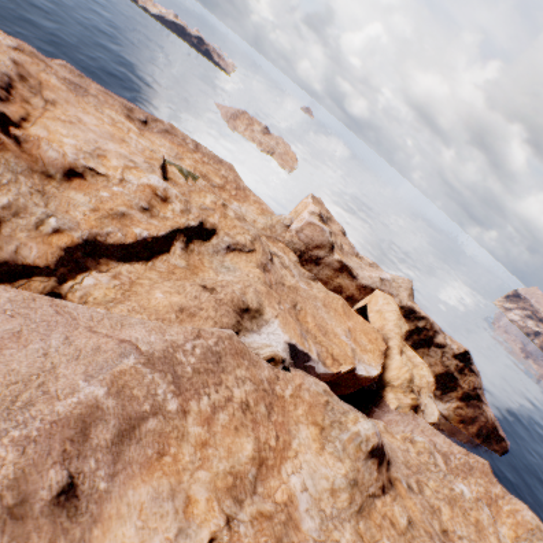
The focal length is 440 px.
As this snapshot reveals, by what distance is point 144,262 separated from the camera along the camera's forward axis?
3244cm

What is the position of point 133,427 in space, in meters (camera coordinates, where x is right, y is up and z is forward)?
(-5.71, -6.52, 17.58)

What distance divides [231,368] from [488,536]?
80.3ft

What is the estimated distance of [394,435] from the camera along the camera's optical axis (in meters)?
37.5

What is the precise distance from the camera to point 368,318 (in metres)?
63.9

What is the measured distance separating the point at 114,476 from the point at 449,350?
62320mm

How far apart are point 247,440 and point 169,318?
9.46 meters

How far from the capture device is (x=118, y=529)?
14.7 m

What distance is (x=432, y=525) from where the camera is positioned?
2772 cm

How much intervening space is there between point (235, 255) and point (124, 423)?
24.4 meters

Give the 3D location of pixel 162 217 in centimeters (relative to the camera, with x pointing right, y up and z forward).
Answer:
(-882, 416, 3634)

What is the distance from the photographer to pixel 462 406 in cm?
6868

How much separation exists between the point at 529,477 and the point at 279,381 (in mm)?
69123

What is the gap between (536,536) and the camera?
39.6 metres

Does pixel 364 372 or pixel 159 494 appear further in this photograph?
pixel 364 372

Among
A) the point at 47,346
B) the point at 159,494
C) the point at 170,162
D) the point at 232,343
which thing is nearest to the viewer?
the point at 159,494

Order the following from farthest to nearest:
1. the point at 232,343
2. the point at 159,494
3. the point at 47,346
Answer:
1. the point at 232,343
2. the point at 47,346
3. the point at 159,494

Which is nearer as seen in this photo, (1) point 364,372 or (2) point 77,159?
(2) point 77,159

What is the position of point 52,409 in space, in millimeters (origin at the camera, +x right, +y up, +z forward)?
(-8285, -5285, 16136)

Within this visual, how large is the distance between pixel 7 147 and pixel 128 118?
2580 cm

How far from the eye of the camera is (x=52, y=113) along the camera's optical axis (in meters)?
37.7

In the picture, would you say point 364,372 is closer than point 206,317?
No

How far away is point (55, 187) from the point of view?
3160cm
